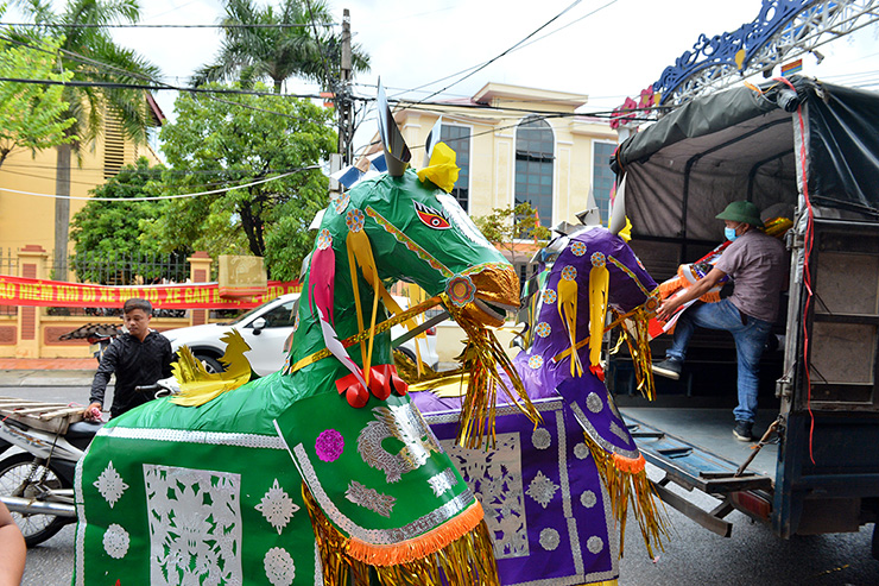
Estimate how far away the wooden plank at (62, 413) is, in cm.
338.1
